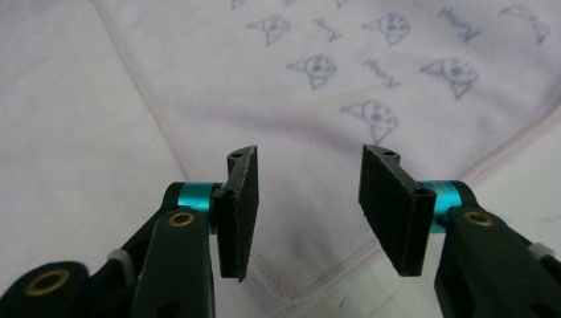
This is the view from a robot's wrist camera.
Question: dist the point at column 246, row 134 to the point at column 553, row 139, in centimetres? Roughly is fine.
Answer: 17 cm

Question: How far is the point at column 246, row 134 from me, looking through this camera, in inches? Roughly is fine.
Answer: 7 in

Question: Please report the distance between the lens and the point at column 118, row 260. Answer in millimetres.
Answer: 64 mm

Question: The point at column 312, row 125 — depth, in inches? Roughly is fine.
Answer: 7 in

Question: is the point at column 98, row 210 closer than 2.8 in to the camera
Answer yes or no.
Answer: no

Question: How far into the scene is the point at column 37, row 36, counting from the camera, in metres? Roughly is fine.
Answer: 0.26 m

